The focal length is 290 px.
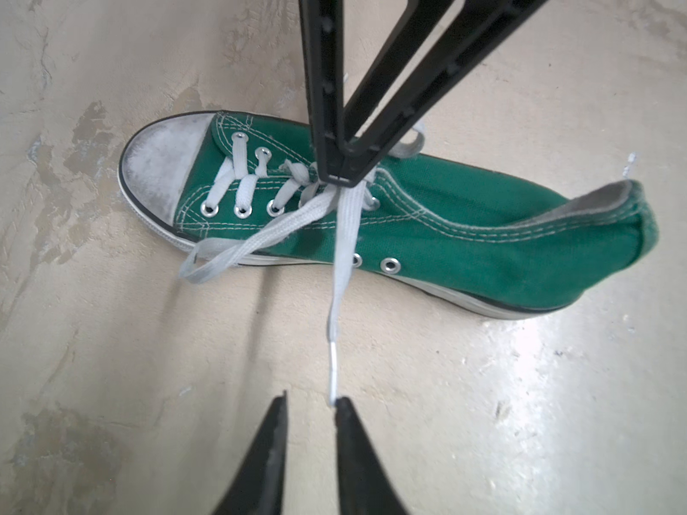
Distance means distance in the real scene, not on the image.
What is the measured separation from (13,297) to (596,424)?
36.4 cm

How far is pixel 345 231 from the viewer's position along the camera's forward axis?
0.119 m

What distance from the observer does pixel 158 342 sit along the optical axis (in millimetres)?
173

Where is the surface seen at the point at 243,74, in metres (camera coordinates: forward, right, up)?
(0.210, -0.077, 0.132)

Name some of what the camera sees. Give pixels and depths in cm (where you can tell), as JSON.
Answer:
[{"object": "shoe", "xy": [451, 222], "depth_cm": 13.5}, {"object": "laces", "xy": [344, 249]}]

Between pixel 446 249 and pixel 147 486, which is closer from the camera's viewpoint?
pixel 446 249

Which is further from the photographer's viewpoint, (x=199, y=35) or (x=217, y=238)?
(x=199, y=35)

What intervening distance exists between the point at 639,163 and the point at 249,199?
220 millimetres

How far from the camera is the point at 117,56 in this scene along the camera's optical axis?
22.2 cm

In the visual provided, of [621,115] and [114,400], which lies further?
[621,115]

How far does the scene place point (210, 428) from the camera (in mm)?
162

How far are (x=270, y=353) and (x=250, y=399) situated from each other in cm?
2.6

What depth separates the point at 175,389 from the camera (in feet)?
0.548

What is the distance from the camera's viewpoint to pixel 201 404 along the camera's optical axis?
16.5cm

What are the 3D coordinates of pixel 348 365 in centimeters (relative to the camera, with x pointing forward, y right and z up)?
(16.6, 0.1, -5.6)

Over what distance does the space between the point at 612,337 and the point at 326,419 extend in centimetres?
15.2

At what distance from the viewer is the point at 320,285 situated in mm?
176

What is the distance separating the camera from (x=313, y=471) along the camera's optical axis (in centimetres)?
15.6
